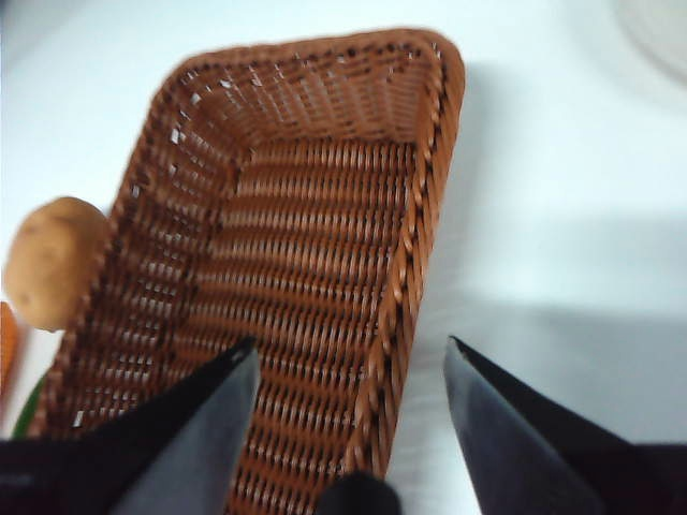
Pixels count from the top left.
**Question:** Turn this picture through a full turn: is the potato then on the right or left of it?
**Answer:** left

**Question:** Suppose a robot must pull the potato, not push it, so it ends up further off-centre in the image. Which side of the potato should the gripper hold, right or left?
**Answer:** left

